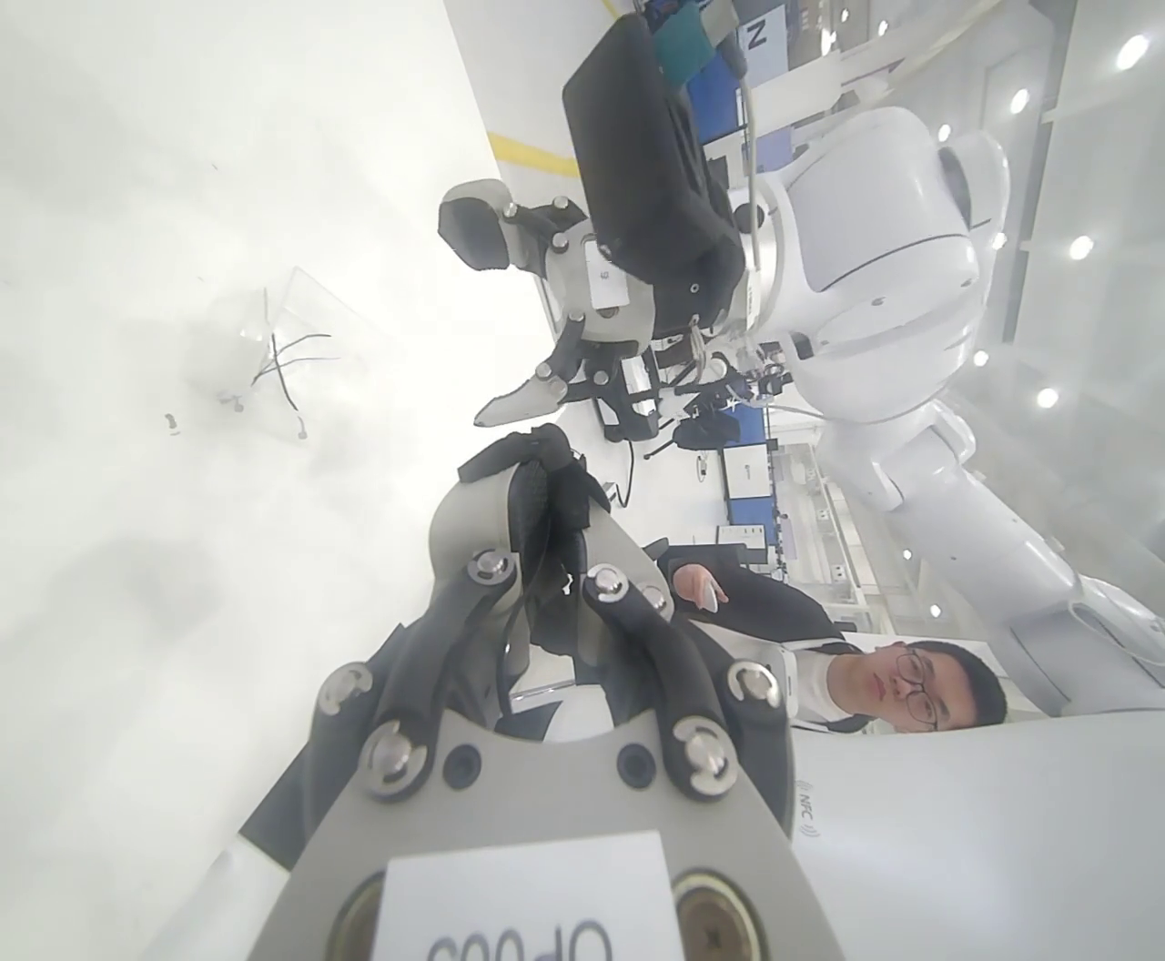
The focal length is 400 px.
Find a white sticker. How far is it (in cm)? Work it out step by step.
Position in the image: (592, 899)
Edge pixels: (383, 896), (672, 896)
Apparent size = 672 - 383 = 289 px
Physical size ~ 3.4 cm
Depth = focal length * physical size / apparent size = 400 * 3.4 / 289 = 4.7 cm
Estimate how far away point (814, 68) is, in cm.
441.1
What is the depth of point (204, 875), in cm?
22.0
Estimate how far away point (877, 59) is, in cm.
431.7
